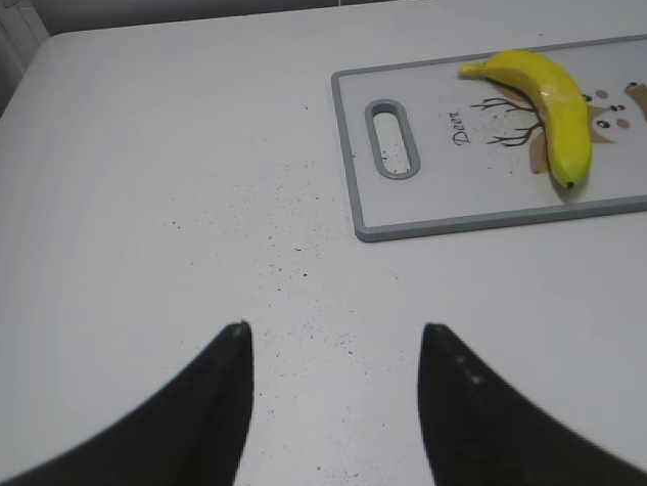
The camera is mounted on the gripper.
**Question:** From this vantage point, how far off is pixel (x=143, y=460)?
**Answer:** The depth is 6.7 cm.

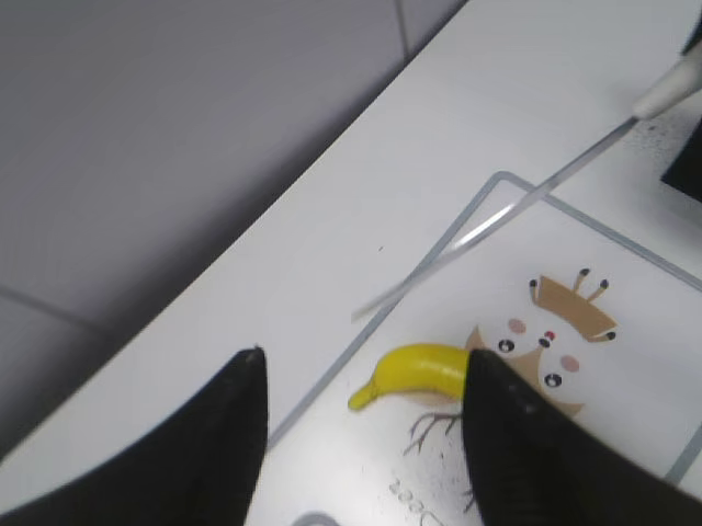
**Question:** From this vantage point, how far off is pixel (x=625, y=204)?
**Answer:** The depth is 42.8 cm.

